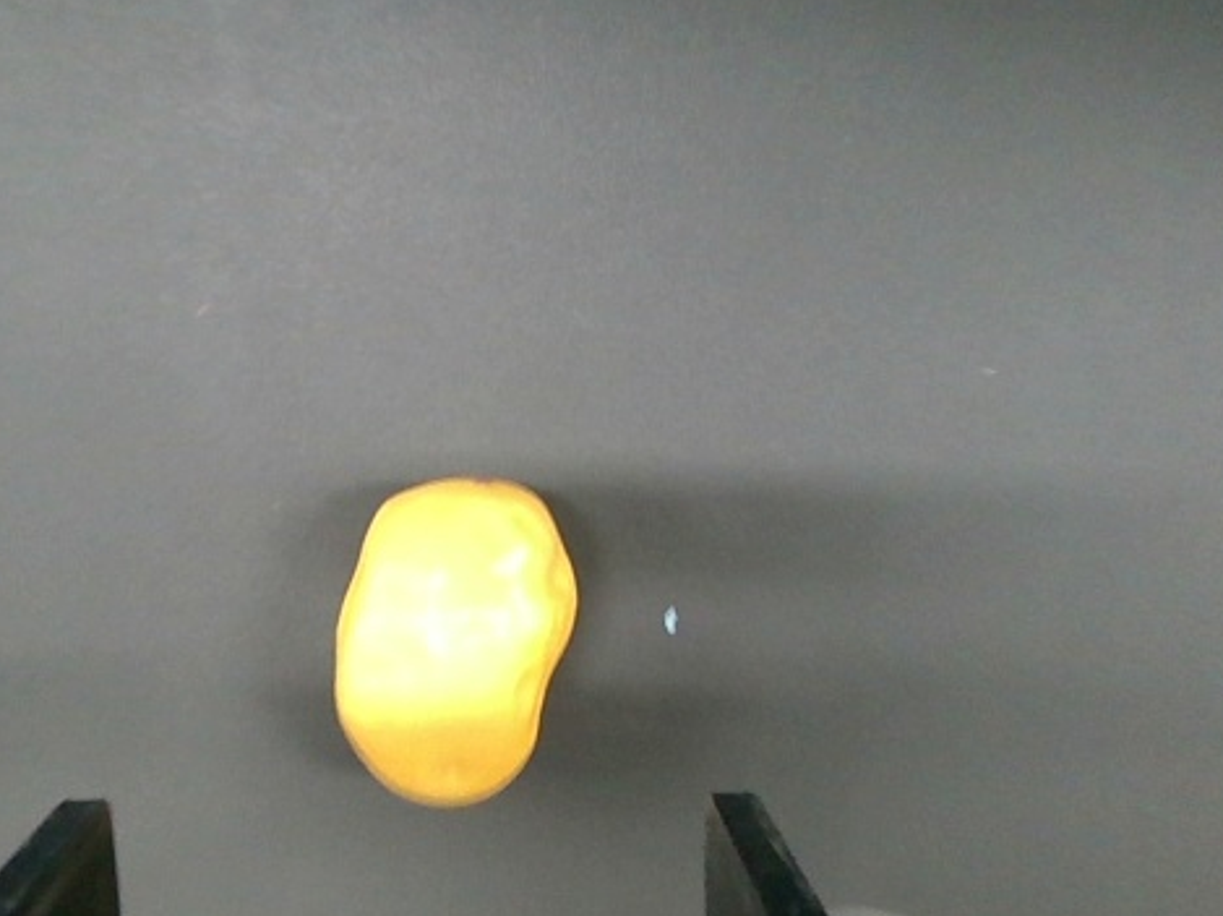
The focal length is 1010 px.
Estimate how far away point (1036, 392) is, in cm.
30.2
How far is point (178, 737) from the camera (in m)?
0.32
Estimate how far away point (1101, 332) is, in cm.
29.9
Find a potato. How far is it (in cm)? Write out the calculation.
Location: (455, 640)
Edges: (398, 794), (503, 480)
Span in the image = sqrt((503 - 398)**2 + (794 - 480)**2) = 331 px
Physical span ~ 9.2 cm
Depth = focal length * physical span / span in the image = 1010 * 9.2 / 331 = 28.1 cm
